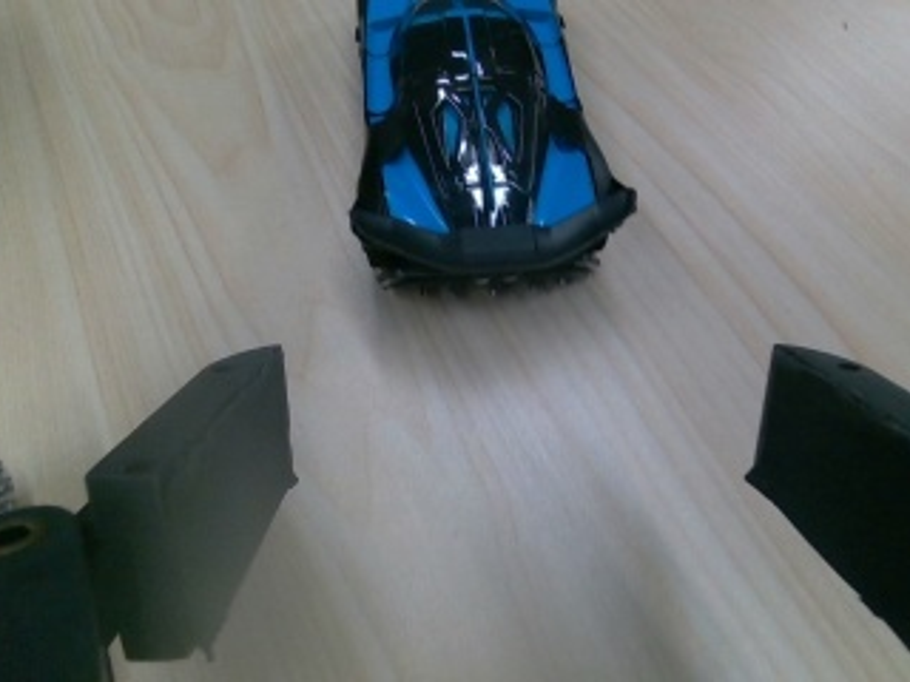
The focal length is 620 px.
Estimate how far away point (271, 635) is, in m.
0.131
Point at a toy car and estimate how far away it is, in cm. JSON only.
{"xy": [493, 206], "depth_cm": 15.0}
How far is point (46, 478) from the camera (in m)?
0.149
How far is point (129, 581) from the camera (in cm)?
6.3
